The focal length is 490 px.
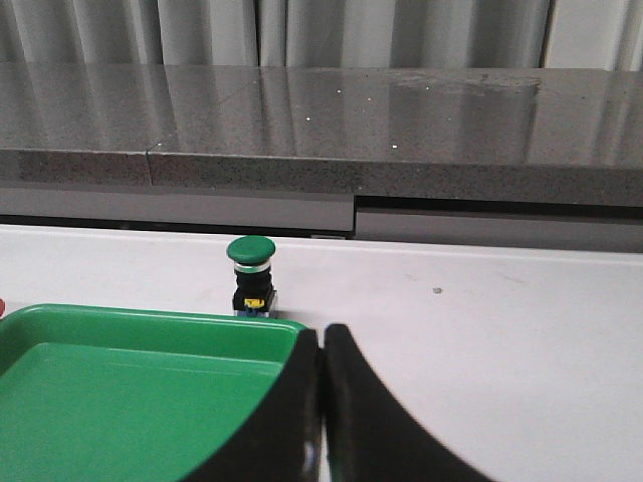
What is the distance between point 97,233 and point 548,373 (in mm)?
490

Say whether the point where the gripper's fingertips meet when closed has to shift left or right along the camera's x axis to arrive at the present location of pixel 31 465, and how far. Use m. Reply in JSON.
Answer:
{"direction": "left", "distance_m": 0.175}

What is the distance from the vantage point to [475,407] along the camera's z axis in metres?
0.342

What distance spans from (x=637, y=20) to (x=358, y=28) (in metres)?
0.505

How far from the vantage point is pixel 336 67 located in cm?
99.3

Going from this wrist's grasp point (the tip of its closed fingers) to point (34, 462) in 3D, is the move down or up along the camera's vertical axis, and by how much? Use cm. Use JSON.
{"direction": "down", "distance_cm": 10.9}

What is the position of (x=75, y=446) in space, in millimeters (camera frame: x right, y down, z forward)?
(-151, 135, 311)

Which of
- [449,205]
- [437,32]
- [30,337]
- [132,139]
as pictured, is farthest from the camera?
[437,32]

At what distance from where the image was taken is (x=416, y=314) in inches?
17.08

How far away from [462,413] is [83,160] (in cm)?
45.7

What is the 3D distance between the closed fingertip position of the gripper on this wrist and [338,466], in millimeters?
51

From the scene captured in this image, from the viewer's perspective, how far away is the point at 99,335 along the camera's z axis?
1.299ft

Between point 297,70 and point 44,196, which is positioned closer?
point 44,196

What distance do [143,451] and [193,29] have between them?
0.890 metres

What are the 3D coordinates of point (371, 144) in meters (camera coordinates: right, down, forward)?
(0.059, -0.096, 0.556)

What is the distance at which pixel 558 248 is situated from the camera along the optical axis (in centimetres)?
54.0

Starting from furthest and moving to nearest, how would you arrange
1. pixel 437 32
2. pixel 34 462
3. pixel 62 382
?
pixel 437 32, pixel 62 382, pixel 34 462

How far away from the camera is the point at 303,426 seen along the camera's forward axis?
0.074m

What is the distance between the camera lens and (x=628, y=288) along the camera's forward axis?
46.9cm

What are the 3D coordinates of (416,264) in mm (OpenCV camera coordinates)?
(101, 36, 509)

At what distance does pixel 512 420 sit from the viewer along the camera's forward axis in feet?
1.087

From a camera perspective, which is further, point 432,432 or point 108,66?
point 108,66

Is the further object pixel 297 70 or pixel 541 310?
pixel 297 70

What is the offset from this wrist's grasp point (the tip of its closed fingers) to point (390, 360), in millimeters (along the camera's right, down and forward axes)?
(53, 70, 266)

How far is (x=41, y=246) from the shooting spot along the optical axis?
55.8cm

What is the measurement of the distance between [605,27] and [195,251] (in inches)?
33.79

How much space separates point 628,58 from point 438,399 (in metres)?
0.887
